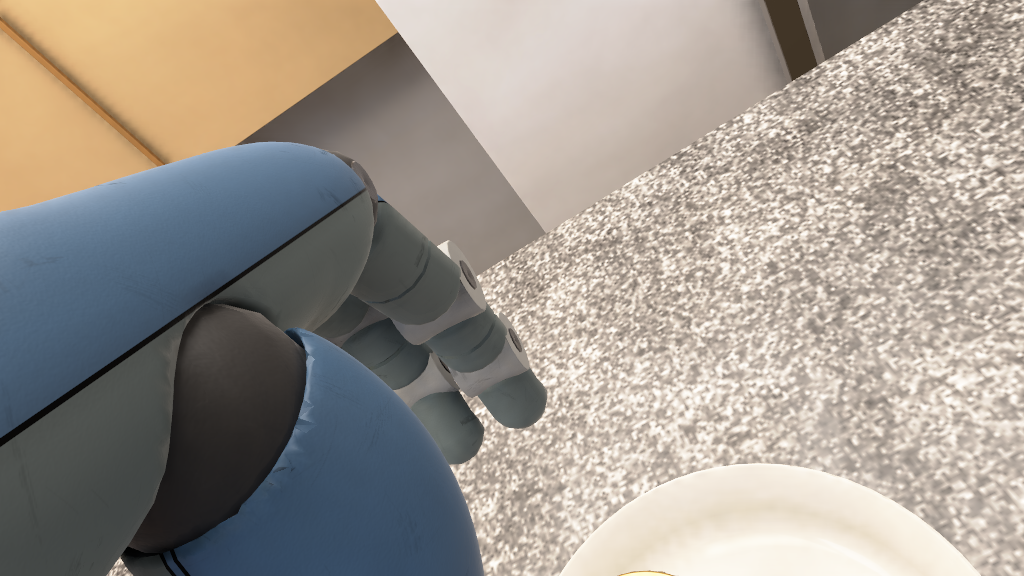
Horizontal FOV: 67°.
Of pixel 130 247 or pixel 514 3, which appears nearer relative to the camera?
pixel 130 247

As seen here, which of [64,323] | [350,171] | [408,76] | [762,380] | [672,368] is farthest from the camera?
[408,76]

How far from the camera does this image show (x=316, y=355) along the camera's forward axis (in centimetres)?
12.1

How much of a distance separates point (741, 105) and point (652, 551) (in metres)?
0.877

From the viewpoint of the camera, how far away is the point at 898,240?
0.572 m

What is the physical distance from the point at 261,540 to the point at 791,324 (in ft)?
1.721

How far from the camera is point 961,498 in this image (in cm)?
44.8

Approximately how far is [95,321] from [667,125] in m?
1.162

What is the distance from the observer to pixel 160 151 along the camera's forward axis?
1.329 meters

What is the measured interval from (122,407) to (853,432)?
0.495 metres

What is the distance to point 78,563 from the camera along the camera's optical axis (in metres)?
0.086

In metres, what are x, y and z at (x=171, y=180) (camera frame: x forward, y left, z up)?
(0.131, 0.057, 0.018)

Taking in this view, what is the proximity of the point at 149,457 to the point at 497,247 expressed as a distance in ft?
6.570

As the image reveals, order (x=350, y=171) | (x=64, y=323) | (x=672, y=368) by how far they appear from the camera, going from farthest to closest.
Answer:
(x=672, y=368)
(x=350, y=171)
(x=64, y=323)

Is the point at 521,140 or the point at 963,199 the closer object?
the point at 963,199

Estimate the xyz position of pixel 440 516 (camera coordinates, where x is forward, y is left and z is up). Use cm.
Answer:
(12.6, 1.2, -3.7)

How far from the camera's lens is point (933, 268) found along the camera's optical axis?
1.785 ft

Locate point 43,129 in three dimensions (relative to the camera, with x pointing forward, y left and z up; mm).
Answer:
(1262, 758, 256)

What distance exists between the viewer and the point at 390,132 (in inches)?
71.31

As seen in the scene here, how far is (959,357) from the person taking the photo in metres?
0.497

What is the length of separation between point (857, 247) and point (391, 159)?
141.0cm

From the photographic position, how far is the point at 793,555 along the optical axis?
1.506 ft

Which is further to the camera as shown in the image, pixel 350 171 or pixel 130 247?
pixel 350 171
